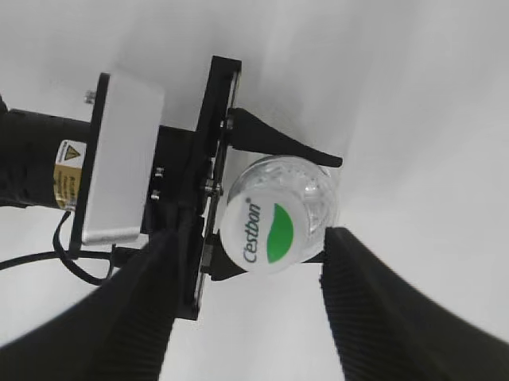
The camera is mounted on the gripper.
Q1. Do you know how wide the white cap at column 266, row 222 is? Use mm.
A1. ~30 mm

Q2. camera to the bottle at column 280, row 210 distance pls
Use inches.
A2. ~5.1 in

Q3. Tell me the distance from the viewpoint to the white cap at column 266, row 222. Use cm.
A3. ~13.1 cm

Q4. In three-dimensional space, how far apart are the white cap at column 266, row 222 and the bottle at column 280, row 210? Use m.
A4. ~0.006 m

